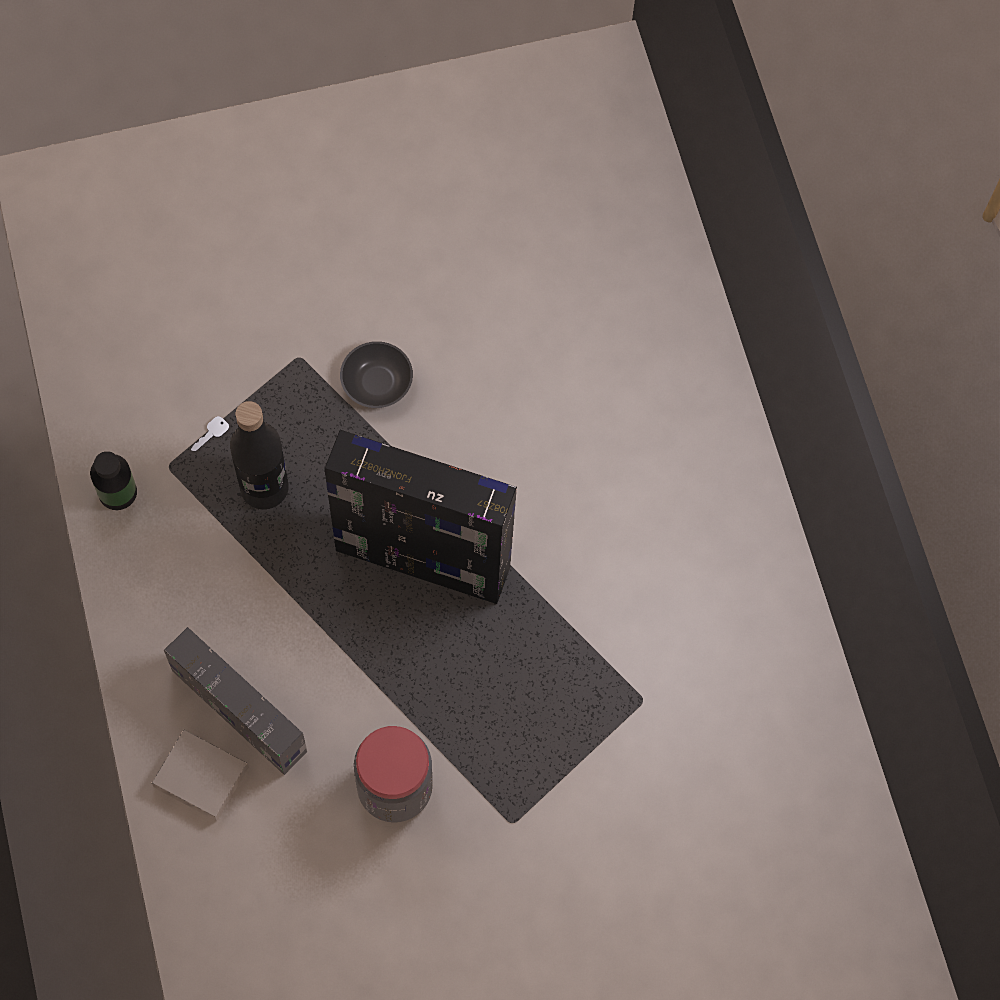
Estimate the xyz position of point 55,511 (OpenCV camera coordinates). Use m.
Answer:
(-0.694, 0.018, 3.458)

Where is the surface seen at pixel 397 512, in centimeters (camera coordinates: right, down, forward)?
(-11.6, 1.4, 250.3)

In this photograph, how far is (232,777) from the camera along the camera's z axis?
2.582 m

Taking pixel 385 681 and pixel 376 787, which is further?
pixel 385 681

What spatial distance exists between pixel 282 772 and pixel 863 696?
0.694 meters

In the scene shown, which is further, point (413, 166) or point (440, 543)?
point (413, 166)

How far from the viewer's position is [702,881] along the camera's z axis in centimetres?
257.4

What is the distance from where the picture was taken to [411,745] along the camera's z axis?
249.8cm

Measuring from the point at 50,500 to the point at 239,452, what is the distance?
0.969 metres

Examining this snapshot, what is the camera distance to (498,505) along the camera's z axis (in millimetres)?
2439

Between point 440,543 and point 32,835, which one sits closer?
point 440,543

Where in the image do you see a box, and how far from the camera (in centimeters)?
(200, 775), 258.2 centimeters

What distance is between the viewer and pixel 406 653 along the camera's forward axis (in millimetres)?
2663

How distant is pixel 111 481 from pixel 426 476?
0.433 meters

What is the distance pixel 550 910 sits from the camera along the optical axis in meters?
2.558

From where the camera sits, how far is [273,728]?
2538 mm

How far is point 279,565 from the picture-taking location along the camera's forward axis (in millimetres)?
2699

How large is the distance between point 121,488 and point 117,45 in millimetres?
1345
